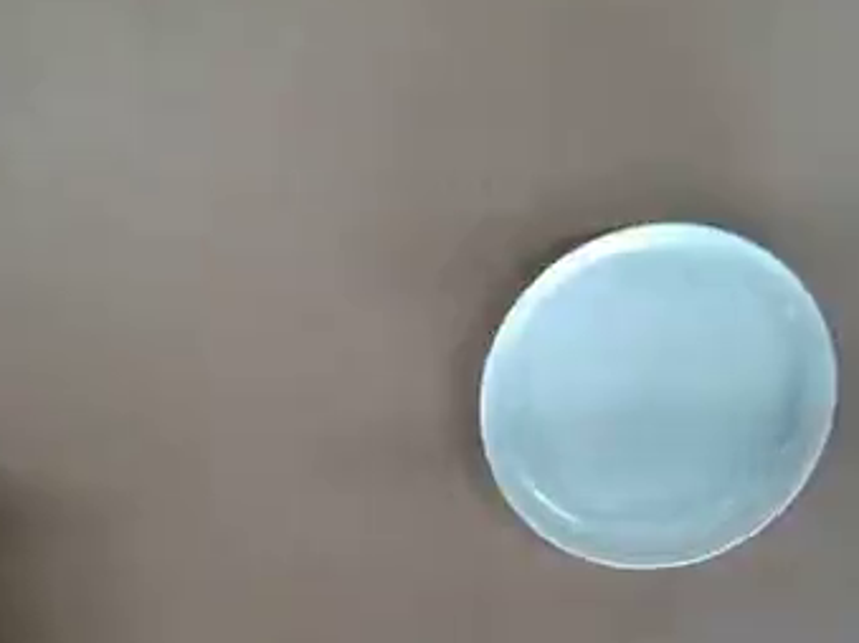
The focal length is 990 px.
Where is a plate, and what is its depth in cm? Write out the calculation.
Pixel: (662, 378)
Opposite edges: (482, 396), (834, 396)
Size in the image = 834 - 482 = 352 px
True size: about 18.4 cm
Depth = focal length * true size / size in the image = 990 * 18.4 / 352 = 51.8 cm
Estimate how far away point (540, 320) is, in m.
0.512
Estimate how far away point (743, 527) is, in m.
0.536
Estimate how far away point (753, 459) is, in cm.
53.5
